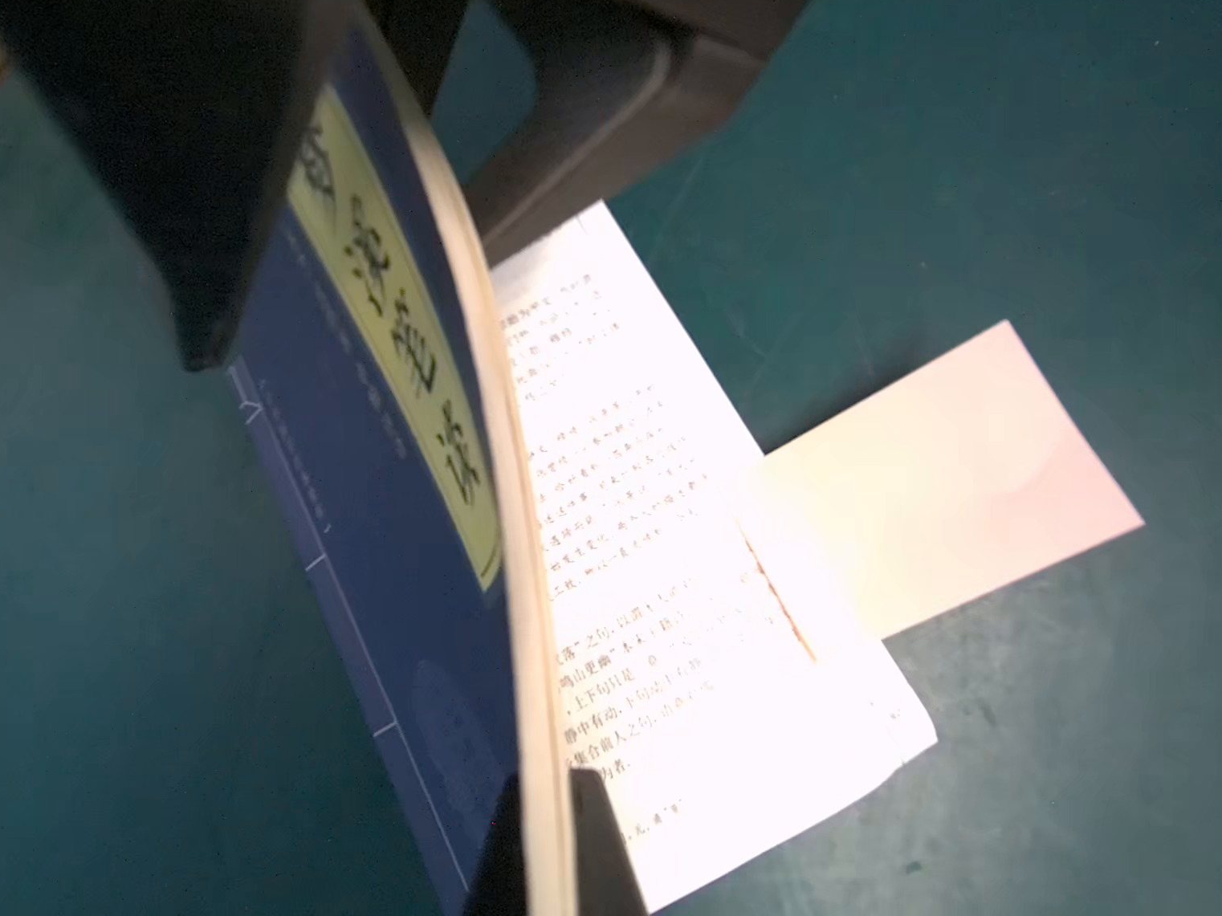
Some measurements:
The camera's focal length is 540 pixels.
Input: The sticky note length? Answer in centimeters. No need to be exact. Answer in JSON.
Output: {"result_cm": 8}
